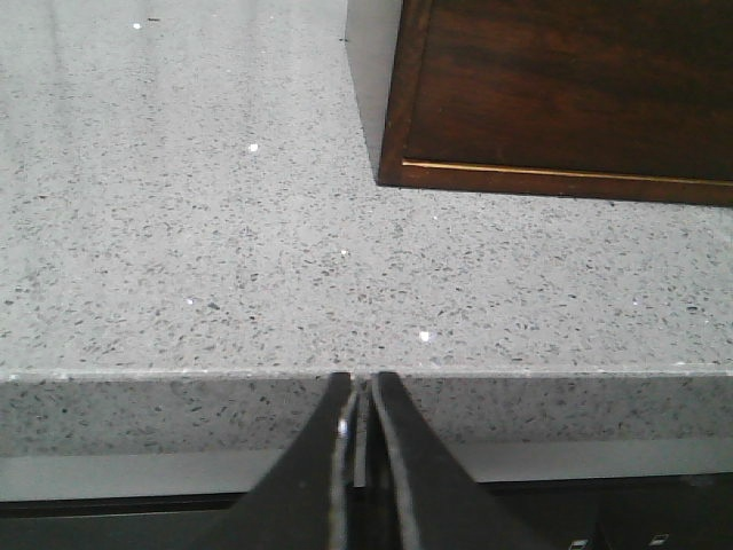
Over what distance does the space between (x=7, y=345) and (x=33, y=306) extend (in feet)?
0.062

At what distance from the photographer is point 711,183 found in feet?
0.995

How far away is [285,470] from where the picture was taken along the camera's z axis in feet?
0.250

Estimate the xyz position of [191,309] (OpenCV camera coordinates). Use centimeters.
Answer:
(-6.4, 2.1, 20.6)

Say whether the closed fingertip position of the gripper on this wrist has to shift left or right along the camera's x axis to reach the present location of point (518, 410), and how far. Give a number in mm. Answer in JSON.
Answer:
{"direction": "right", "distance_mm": 56}

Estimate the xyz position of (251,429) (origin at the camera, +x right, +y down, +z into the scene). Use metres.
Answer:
(-0.041, 0.062, 0.199)

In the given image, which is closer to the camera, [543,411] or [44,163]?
[543,411]

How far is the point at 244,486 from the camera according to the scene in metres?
0.214

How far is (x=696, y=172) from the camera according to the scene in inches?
11.83

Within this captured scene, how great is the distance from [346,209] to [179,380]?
0.393 feet

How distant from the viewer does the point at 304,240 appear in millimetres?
249

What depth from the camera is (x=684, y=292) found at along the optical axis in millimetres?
245

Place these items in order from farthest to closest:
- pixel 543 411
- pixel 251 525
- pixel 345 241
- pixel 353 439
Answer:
1. pixel 345 241
2. pixel 543 411
3. pixel 353 439
4. pixel 251 525

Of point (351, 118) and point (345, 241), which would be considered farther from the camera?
point (351, 118)

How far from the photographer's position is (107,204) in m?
0.255

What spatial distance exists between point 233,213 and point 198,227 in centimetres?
1.8

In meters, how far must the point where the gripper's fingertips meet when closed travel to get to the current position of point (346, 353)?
0.081

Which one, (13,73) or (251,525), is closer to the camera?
(251,525)

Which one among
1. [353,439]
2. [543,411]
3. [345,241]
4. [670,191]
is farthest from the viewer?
[670,191]

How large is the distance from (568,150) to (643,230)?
0.178 ft

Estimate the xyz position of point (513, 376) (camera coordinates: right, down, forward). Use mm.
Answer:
(52, 44, 199)

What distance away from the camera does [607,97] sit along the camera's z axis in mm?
272

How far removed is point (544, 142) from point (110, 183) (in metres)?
0.213

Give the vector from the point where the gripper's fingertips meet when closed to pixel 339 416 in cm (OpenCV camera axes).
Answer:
(-0.4, -0.6, -2.4)

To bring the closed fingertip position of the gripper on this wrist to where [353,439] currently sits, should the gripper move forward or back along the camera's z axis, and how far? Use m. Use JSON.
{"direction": "back", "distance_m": 0.028}

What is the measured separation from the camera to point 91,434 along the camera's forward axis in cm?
19.2

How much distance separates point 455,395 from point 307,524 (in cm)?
14.4
